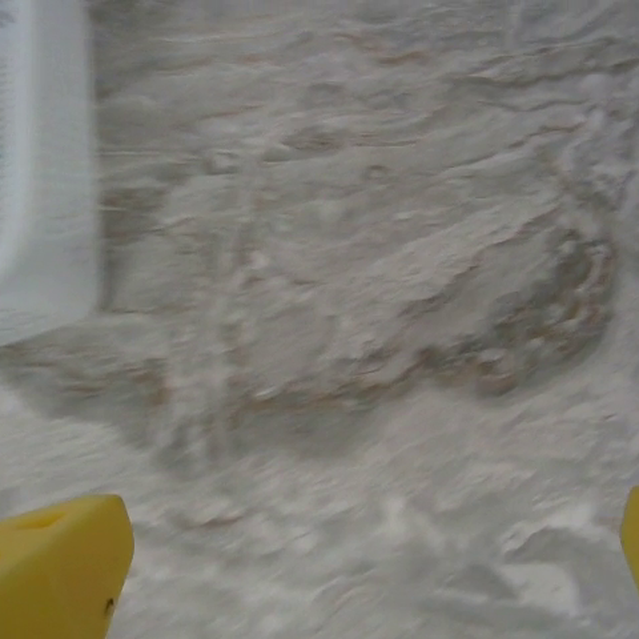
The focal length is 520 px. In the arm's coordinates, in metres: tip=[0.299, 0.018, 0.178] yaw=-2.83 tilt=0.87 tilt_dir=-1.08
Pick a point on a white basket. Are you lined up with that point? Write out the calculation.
White basket: pixel (20, 229)
Going straight down, the gripper lands at: (451, 531)
Offset right in the picture ≈ -0.155 m
Offset up in the picture ≈ 0.114 m
Picture right, in the arm's axes = (cos(yaw), sin(yaw)) = (cos(-2.83), sin(-2.83)) = (-0.952, -0.307)
Picture up, in the arm's axes = (-sin(yaw), cos(yaw)) = (0.307, -0.952)
Move = offset right × picture right + offset up × picture up = -0.155 × (-0.952, -0.307) + 0.114 × (0.307, -0.952) = (0.183, -0.061) m
New position = tip + move = (0.299, 0.018) + (0.183, -0.061) = (0.482, -0.043) m
Distance to move = √(0.183² + (-0.061)²) = 0.193 m
Lined up (within 0.02 m)? 0.193 ≥ 0.02, so no
